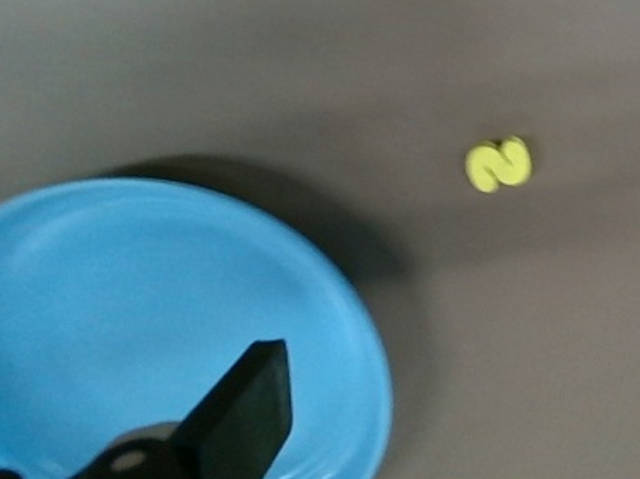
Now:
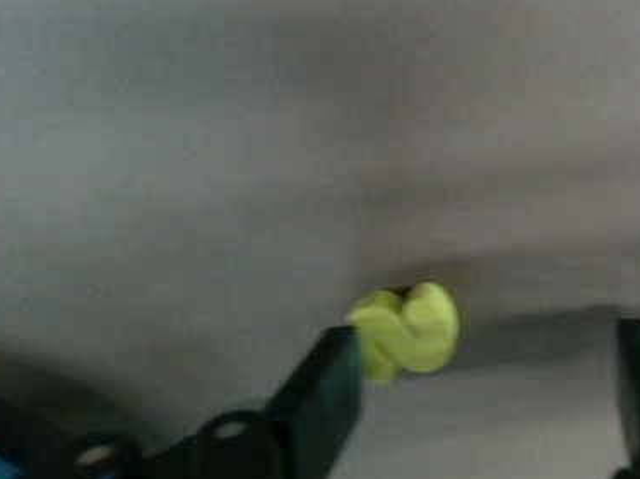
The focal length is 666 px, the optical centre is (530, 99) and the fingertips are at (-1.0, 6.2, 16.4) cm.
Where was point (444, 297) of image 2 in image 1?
[523, 144]
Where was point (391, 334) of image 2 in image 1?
[494, 162]
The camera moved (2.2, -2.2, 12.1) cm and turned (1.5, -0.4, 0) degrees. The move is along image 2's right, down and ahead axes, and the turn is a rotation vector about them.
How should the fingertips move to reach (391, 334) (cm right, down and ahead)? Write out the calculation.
Same point in image 1: (494, 162)
Lens distortion: small
Corrected for the turn = (494, 162) rotated by (-1.5, 0.4, 0) degrees = (499, 180)
Parallax in y = 180 - 334 = -154 px
Pixels from centre = 180 - 99 = 81 px
Depth = (focal length × move down - pixels from centre × move ahead) / parallax = (666 × (-2.2) - 81 × 12.1) / (-154) = (-1465.2 - 980.1) / (-154) = -2445.3 / (-154) = 15.9 cm
Right of the camera = (x - centre x) × depth / focal length = (391 - 530) × 15.9 / 666 = -3.3 cm
Down from the camera = (y - centre y) × depth / focal length = (334 - 99) × 15.9 / 666 = 5.6 cm
Offset = (right, down, depth) - fingertips = (-3.3, 5.6, 15.9) - (-1.0, 6.2, 16.4) = (-2.3, -0.6, -0.5) cm
Would closing now pinch that exact spot? maybe
